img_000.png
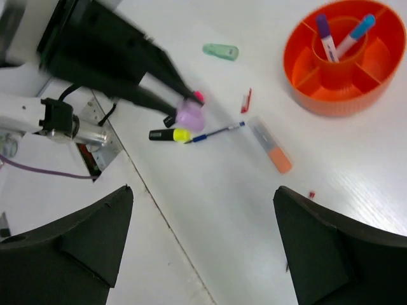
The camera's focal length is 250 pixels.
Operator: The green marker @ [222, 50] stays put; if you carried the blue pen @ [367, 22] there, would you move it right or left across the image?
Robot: Left
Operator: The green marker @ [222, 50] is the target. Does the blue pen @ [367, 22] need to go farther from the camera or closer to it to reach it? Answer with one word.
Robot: Farther
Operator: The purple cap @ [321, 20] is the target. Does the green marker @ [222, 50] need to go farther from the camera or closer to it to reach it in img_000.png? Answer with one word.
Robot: Closer
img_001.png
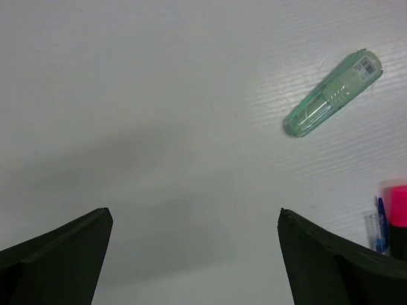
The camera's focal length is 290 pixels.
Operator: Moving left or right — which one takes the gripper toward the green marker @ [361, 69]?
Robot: Right
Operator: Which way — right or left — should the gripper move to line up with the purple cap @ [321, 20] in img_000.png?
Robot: Right
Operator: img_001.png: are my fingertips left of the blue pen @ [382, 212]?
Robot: Yes
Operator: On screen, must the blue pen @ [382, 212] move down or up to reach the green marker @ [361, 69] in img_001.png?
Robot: Up
